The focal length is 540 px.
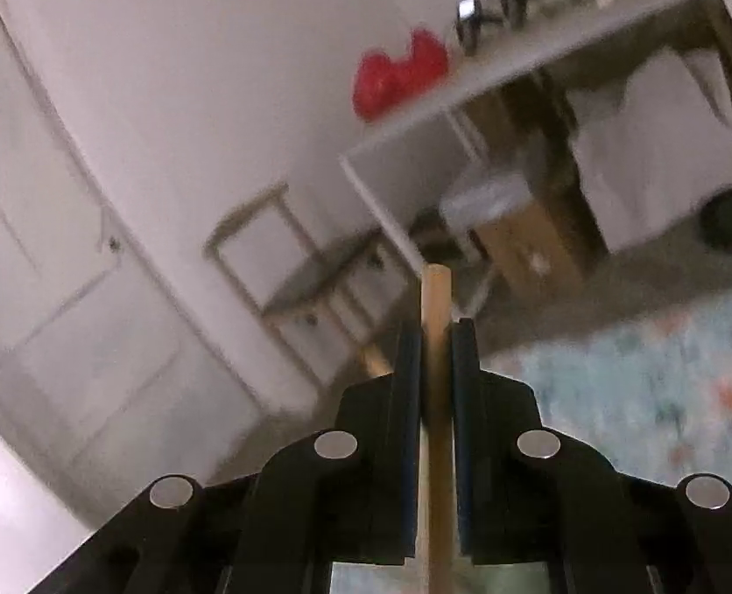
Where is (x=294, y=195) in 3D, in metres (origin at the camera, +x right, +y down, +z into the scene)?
(-0.280, -0.386, 2.061)

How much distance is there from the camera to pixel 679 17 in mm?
1460

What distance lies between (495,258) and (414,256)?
0.24m

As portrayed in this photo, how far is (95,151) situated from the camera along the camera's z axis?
1683mm

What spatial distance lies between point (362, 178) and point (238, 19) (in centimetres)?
103.9

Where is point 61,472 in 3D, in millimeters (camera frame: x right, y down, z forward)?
(-1070, 645, 1606)

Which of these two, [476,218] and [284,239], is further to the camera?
[284,239]

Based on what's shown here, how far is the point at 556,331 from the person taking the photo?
1.41 metres

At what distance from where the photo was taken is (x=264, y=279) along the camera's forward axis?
1.91 meters

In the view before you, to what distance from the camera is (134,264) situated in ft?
6.11

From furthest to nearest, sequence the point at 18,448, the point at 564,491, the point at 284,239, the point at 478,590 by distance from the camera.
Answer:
1. the point at 284,239
2. the point at 18,448
3. the point at 478,590
4. the point at 564,491

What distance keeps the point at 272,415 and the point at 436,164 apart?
1360mm

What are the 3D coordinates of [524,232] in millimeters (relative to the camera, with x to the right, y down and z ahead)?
(451, -180, 1486)

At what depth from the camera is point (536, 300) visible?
1602mm

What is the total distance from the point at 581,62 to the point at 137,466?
2.25 meters

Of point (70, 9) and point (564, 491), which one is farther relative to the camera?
point (70, 9)

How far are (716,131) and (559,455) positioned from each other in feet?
5.24

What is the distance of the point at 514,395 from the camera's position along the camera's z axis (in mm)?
93

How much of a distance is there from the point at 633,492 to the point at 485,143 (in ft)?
6.78

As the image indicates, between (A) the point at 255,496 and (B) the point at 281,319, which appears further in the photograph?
(B) the point at 281,319

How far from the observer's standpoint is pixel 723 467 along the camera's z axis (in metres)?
0.28

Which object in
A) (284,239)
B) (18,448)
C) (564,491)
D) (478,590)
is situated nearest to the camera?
(564,491)

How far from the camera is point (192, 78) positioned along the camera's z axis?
186.8cm
